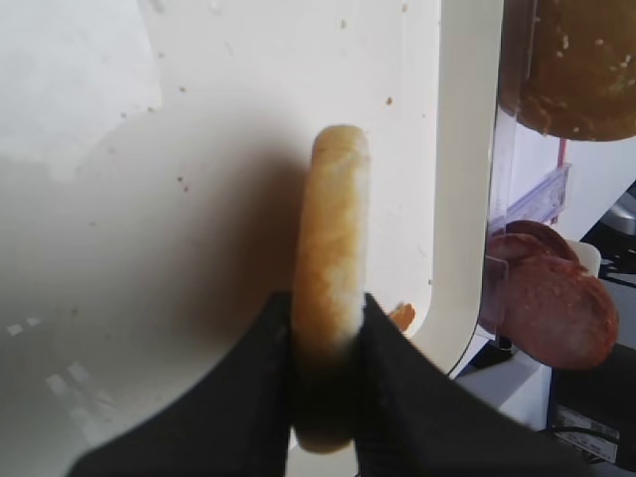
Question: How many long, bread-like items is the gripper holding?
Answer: There is one.

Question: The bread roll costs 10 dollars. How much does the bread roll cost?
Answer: 10 dollars

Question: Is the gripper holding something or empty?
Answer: Holding something

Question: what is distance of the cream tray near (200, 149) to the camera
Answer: 0.137 m

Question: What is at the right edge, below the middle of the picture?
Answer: It looks like round slices of pinkish-red meat.

